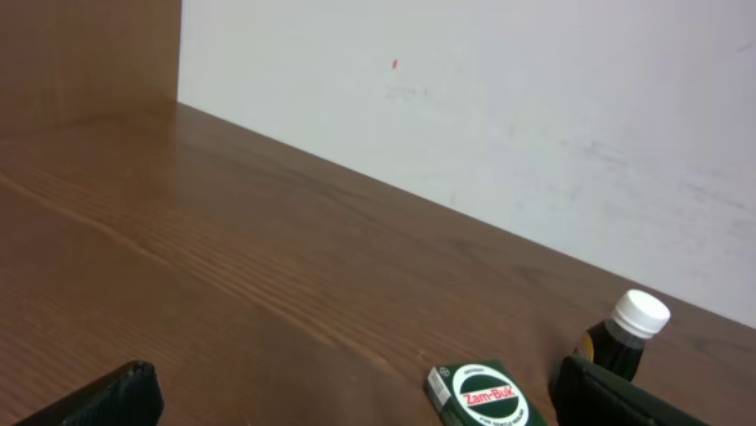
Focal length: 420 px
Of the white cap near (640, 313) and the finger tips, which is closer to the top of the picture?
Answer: The white cap near (640, 313).
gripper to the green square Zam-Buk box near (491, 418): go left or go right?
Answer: Right.
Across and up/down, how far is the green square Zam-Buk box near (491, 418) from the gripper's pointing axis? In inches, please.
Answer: Right: 3.8 in; down: 6.4 in.
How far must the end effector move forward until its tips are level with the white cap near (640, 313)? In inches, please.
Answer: About 6.2 in.
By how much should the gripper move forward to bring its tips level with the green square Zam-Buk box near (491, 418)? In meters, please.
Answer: About 0.125 m.
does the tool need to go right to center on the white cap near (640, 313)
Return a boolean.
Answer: True
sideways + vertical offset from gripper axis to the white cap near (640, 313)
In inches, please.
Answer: Right: 7.9 in; down: 4.0 in.
